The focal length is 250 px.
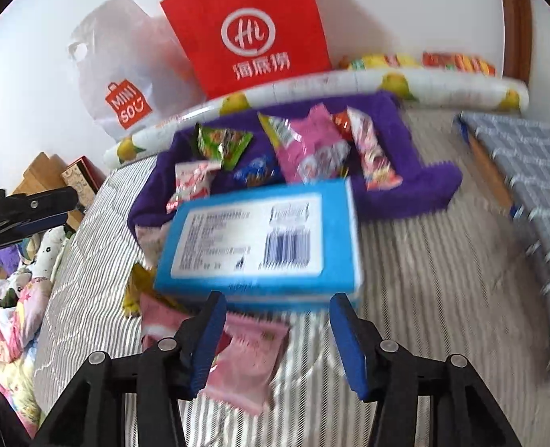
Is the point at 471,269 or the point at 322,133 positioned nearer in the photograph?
the point at 471,269

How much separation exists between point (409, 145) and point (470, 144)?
0.117m

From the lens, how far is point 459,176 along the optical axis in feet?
0.576

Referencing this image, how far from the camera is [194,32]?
294 mm

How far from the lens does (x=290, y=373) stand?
0.530 ft

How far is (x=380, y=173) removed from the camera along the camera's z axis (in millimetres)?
234

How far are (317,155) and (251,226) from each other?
9.8 centimetres

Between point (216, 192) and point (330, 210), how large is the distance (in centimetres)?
17.7

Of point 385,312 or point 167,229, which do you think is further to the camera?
point 167,229

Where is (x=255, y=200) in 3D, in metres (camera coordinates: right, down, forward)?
(-0.016, -0.018, 0.195)

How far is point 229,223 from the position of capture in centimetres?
18.7

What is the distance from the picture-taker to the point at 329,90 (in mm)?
322

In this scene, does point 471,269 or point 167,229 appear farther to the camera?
point 167,229

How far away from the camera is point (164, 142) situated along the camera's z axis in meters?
0.411

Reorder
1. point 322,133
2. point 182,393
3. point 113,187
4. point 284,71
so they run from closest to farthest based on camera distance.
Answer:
point 182,393 < point 322,133 < point 284,71 < point 113,187

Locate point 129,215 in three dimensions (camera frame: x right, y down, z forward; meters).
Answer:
(-0.181, -0.012, 0.270)

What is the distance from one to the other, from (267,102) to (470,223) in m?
0.316

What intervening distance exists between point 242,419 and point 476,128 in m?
0.392

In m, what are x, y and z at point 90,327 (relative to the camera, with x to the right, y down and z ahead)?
(-0.242, 0.132, 0.234)

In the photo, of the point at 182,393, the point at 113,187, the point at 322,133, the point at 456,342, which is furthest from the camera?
the point at 113,187

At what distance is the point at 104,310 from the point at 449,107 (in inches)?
23.63

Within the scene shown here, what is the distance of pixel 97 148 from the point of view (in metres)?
0.625

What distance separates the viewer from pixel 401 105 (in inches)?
12.73
